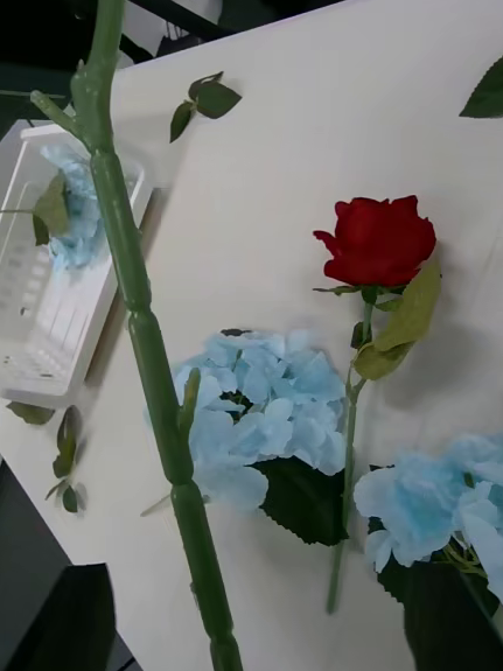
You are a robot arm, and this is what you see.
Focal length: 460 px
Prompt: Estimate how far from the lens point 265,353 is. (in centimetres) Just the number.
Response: 37.8

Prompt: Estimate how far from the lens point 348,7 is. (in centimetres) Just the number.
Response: 48.1

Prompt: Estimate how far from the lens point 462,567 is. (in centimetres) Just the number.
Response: 25.9

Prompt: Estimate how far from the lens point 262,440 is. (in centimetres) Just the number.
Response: 33.3

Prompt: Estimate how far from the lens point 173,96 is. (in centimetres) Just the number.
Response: 68.3

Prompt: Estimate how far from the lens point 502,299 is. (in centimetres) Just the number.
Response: 31.5

